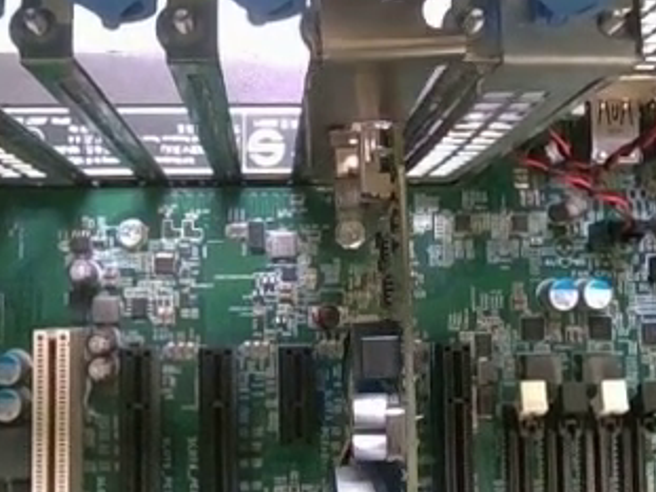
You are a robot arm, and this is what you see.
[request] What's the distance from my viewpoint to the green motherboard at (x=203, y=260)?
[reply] The estimated depth of the green motherboard at (x=203, y=260) from the camera is 8.8 in.
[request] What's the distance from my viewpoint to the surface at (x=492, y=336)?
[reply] The estimated depth of the surface at (x=492, y=336) from the camera is 8.9 in.
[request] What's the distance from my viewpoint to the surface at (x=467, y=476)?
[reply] The estimated depth of the surface at (x=467, y=476) from the camera is 8.6 in.
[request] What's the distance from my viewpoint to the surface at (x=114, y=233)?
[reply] The estimated depth of the surface at (x=114, y=233) from the camera is 8.8 in.
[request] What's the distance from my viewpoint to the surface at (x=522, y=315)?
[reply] The estimated depth of the surface at (x=522, y=315) from the camera is 9.0 in.
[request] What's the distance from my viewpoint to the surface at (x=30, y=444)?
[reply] The estimated depth of the surface at (x=30, y=444) from the camera is 8.4 in.
